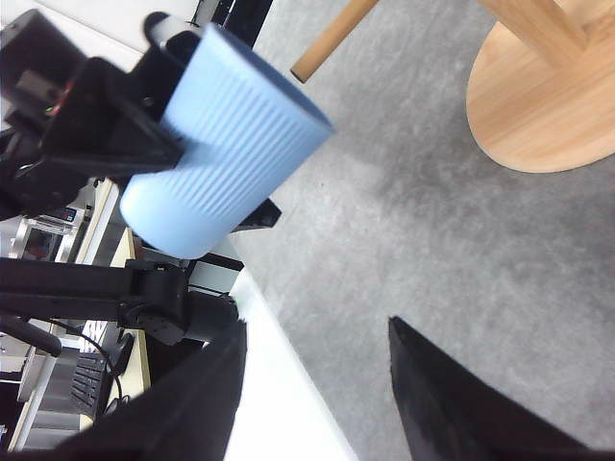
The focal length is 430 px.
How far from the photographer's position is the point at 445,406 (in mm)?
81

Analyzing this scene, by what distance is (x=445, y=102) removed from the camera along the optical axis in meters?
0.366

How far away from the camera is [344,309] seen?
39.4 cm

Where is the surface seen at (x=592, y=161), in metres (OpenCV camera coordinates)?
(0.156, -0.038, 0.246)

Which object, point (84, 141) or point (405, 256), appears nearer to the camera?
point (84, 141)

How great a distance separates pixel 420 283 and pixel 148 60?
236 mm

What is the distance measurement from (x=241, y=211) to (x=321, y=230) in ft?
0.708

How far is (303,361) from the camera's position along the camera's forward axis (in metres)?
0.422

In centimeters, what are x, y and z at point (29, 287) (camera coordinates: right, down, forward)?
(-30.8, 6.3, 47.0)

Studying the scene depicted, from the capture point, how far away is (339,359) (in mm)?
378

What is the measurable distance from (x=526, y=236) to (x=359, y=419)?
185mm

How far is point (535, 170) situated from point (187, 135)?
207mm

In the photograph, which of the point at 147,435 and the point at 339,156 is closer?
the point at 147,435

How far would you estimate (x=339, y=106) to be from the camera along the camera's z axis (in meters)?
0.513

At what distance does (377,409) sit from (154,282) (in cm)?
31.8

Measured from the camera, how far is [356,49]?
523mm

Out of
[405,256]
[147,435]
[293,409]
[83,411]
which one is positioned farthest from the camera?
[83,411]

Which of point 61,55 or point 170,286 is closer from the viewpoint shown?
point 61,55

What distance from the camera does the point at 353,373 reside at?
35.9cm

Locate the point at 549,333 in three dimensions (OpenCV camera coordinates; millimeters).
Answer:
(129, 58, 241)

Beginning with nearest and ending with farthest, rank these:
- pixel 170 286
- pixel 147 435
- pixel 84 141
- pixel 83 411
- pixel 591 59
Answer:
1. pixel 147 435
2. pixel 84 141
3. pixel 591 59
4. pixel 170 286
5. pixel 83 411

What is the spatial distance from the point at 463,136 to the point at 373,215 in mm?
106

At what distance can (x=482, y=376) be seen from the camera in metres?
0.266
